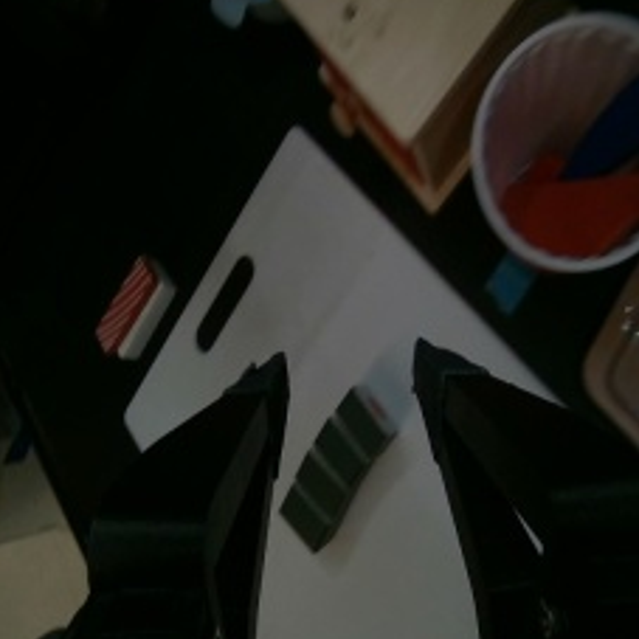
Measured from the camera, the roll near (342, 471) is 30.5 cm away.
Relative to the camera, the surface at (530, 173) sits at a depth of 29.6 cm.
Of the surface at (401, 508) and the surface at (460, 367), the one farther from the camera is the surface at (401, 508).
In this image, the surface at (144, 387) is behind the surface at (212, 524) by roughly 33.7 cm.
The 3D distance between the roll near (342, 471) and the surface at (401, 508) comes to 5.2 cm.
